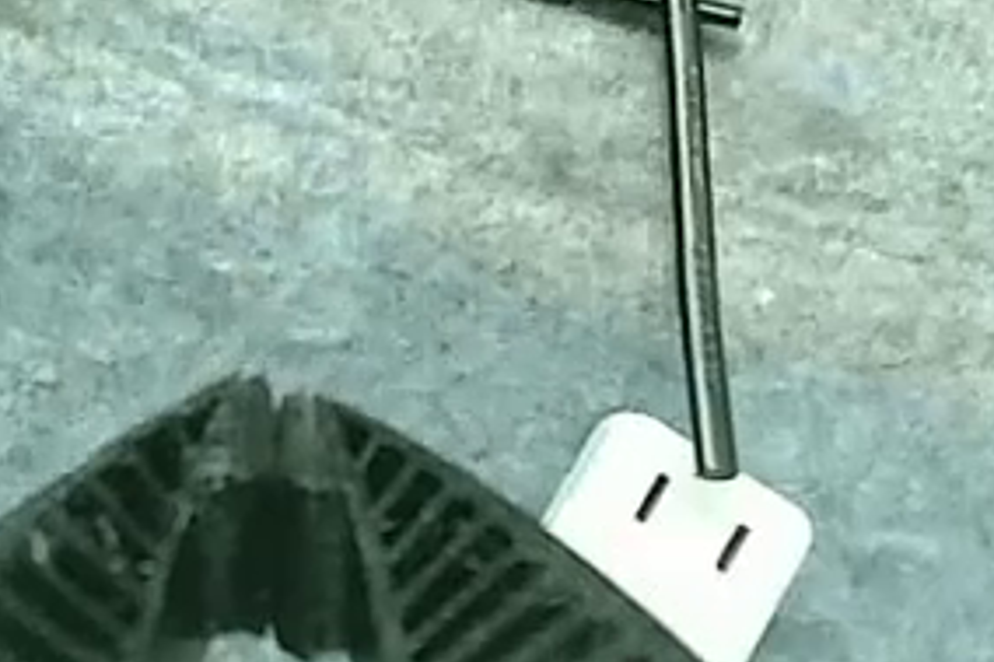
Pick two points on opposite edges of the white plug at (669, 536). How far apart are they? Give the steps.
Actual size: about 3.1 cm
Opposite edges: (567, 475), (777, 601)
Size in pixels = sqrt((777 - 567)^2 + (601 - 475)^2) = 245 px
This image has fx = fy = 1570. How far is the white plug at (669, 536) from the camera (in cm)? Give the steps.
Distance = focal length * actual size / size in pixels = 1570 * 3.1 / 245 = 19.9 cm
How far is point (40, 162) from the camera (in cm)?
22.5
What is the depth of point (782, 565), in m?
0.20
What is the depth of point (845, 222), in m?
0.23
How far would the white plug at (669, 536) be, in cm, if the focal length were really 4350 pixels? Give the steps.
Distance = focal length * actual size / size in pixels = 4350 * 3.1 / 245 = 55.0 cm
